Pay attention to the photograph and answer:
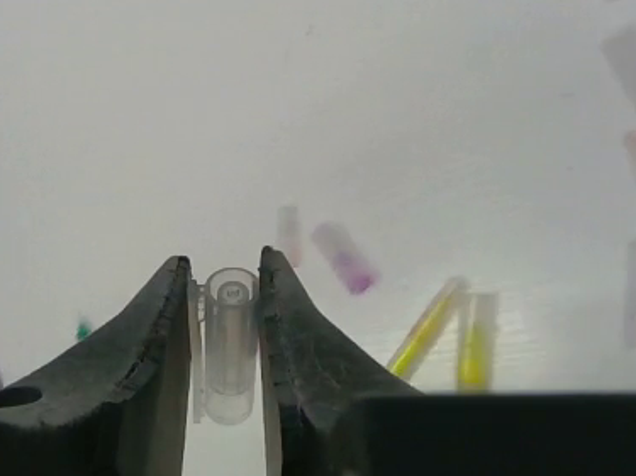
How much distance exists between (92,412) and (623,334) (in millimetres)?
255

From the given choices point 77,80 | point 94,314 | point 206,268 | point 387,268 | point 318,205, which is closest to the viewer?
point 387,268

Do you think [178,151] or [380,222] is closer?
[380,222]

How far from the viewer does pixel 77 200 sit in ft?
1.48

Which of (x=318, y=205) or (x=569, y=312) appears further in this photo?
(x=318, y=205)

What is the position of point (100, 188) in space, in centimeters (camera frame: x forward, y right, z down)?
(43.8, -14.6, -3.3)

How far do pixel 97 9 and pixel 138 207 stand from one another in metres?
0.16

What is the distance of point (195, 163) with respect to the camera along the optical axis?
1.310 feet

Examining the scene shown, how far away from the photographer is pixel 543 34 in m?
0.30

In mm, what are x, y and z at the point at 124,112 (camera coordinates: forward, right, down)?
(436, -130, -84)

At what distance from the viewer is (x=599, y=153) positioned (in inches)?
11.37

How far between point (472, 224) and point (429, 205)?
2.2 cm

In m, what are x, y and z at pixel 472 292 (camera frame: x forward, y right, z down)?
(0.309, 0.068, 0.024)

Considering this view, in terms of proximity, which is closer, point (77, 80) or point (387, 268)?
point (387, 268)

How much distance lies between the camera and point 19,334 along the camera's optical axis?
0.46m

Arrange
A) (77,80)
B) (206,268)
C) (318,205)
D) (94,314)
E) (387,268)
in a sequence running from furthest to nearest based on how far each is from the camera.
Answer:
(77,80)
(94,314)
(206,268)
(318,205)
(387,268)

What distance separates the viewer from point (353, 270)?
0.34 metres

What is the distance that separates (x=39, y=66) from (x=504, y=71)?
35.5cm

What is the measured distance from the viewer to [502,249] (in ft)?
1.00

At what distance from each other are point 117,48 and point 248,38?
115 millimetres

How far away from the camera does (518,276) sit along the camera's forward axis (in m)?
0.30

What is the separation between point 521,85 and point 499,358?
12.1 cm

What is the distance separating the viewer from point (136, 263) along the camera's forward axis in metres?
0.41
